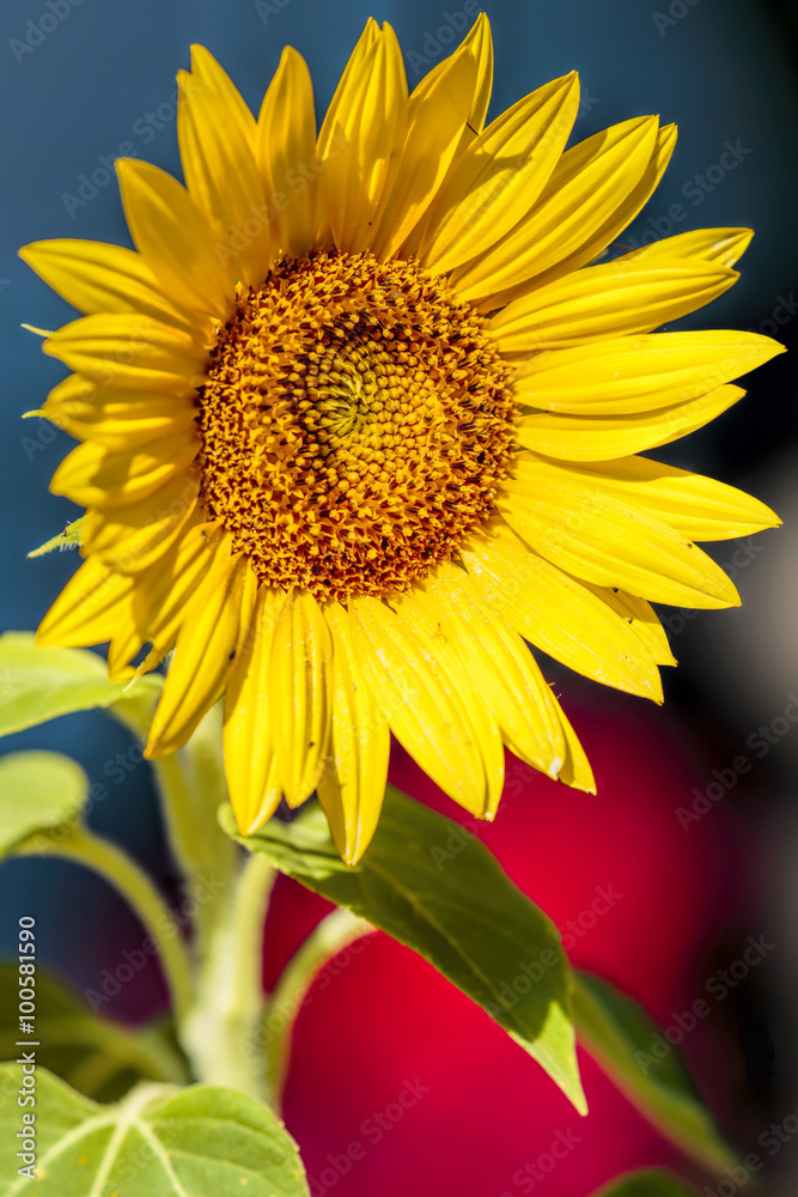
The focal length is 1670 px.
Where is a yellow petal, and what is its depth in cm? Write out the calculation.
Pixel: (640, 370)
Edge pixels: (516, 389), (784, 351)
Size in pixels = √((784 − 516)² + (389 − 351)²) = 271 px
Real size ≈ 5.3 cm
Depth = focal length × real size ÷ size in pixels = 1670 × 5.3 ÷ 271 = 32.7 cm
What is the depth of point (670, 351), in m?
0.324
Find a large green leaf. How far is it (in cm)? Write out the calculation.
Pixel: (444, 916)
Edge pixels: (225, 808), (584, 1099)
Size in pixels = √((584 − 225)² + (1099 − 808)²) = 462 px
Real size ≈ 9.4 cm
Depth = focal length × real size ÷ size in pixels = 1670 × 9.4 ÷ 462 = 34.0 cm
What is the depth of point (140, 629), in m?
0.289
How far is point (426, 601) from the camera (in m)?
0.336
